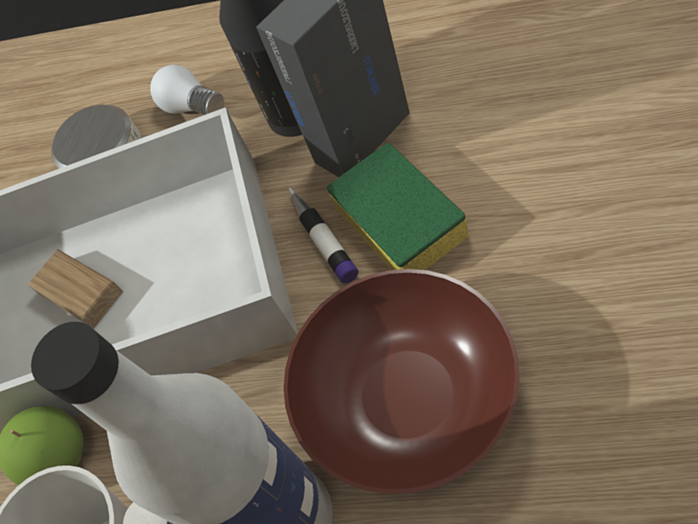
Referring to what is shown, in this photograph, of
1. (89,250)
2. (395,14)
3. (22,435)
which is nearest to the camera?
(22,435)

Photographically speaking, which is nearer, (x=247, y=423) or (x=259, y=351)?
(x=247, y=423)

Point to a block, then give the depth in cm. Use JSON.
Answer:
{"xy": [75, 288], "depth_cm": 68.7}

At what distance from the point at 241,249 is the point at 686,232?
1.214ft

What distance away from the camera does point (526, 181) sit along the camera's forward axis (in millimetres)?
667

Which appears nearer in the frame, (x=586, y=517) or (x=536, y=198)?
(x=586, y=517)

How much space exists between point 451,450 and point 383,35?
1.099 ft

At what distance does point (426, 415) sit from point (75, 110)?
0.519m

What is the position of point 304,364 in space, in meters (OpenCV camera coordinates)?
(-0.034, 0.078, 0.592)

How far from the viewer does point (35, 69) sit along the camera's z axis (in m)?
0.890

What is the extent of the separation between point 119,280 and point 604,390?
1.396 ft

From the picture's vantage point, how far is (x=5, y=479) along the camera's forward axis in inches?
25.07

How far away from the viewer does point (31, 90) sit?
873 millimetres

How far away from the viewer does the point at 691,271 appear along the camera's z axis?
59.4cm

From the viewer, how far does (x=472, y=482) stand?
552mm

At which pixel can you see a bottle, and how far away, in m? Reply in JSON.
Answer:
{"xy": [180, 437], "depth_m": 0.373}

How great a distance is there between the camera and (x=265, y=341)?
24.90 inches

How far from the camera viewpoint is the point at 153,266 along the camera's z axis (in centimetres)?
70.7

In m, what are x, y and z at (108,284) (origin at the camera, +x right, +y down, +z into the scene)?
(-0.210, 0.019, 0.681)
